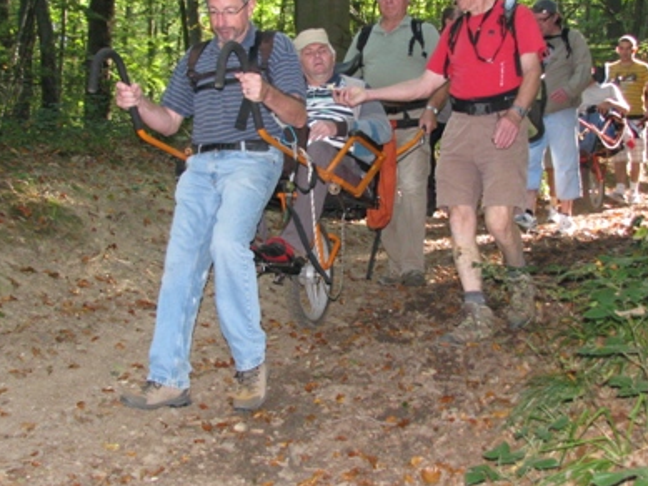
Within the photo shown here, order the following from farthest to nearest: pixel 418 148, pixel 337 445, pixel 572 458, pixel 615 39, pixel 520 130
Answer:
1. pixel 615 39
2. pixel 418 148
3. pixel 520 130
4. pixel 337 445
5. pixel 572 458

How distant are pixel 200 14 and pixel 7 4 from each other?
17715 millimetres

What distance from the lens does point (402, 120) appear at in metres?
7.84

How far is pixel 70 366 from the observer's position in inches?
219

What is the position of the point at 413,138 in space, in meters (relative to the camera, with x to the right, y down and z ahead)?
(0.70, -0.81, 7.00)

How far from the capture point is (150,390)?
16.1ft

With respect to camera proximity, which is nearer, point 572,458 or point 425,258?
point 572,458

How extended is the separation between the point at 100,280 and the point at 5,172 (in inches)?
66.3

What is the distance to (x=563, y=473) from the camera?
3645 millimetres

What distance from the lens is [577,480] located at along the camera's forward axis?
141 inches

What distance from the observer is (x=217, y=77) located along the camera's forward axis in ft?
14.5

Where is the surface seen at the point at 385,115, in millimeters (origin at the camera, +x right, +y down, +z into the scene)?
(481, -994, 7016)

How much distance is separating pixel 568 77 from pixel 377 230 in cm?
327

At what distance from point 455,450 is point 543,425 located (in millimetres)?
442

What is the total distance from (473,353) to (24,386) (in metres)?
2.63

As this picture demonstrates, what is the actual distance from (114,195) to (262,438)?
165 inches

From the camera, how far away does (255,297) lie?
5.00m

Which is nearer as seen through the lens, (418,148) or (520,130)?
(520,130)

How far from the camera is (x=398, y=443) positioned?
4.49m

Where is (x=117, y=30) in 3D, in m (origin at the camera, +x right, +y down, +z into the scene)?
(-5.61, -5.79, 24.77)

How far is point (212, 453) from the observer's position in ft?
14.6

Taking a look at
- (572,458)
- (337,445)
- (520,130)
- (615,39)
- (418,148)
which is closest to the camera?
(572,458)

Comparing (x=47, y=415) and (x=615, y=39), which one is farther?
(x=615, y=39)
